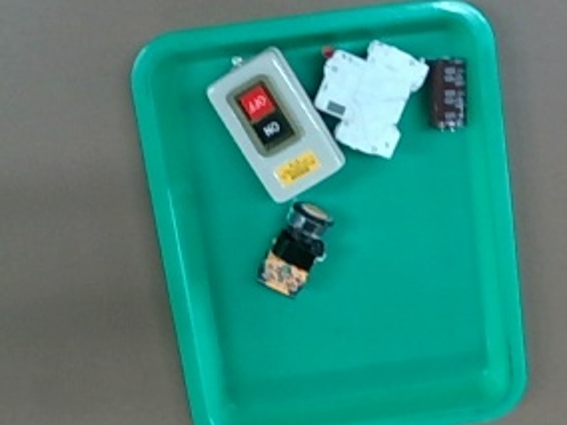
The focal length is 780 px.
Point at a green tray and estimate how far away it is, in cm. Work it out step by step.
Position in the image: (398, 342)
Edges: (161, 249), (509, 202)
Span in pixels = sqrt((509 - 161)**2 + (249 - 202)**2) = 351 px
Real span ~ 26.3 cm
Distance = focal length * real span / span in pixels = 780 * 26.3 / 351 = 58.4 cm
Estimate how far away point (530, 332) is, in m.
0.631
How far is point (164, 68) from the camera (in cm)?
56.3
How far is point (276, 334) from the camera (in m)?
0.620
